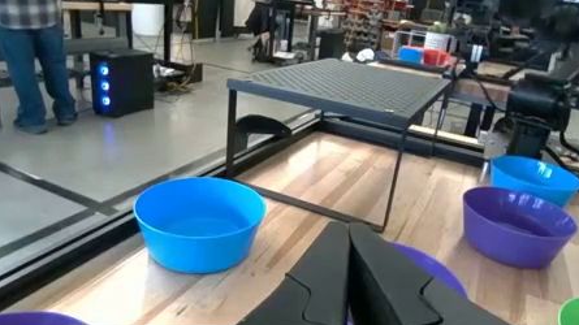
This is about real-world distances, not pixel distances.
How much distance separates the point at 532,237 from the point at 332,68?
357 mm

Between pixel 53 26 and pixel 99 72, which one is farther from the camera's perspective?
pixel 99 72

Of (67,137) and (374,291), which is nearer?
(374,291)

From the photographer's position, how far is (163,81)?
11.257 ft

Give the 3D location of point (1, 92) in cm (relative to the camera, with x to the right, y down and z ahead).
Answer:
(-201.8, -48.8, 308.2)

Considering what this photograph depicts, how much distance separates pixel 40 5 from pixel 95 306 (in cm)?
231.9

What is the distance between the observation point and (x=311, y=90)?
46.6 cm

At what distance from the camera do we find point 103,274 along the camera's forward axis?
0.350 m

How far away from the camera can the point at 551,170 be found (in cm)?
57.4

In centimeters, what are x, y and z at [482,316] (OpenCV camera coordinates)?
(2.8, 2.3, 6.0)

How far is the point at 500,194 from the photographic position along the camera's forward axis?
0.491 m

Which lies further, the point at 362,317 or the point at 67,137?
the point at 67,137

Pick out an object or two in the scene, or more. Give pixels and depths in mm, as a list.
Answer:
- blue bowl (201, 221): 433 mm

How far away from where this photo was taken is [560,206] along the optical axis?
50.1 cm

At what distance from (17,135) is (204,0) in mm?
2115

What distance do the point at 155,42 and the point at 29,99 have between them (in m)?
1.571

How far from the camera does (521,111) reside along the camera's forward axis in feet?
2.089

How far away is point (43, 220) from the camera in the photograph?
1.779m
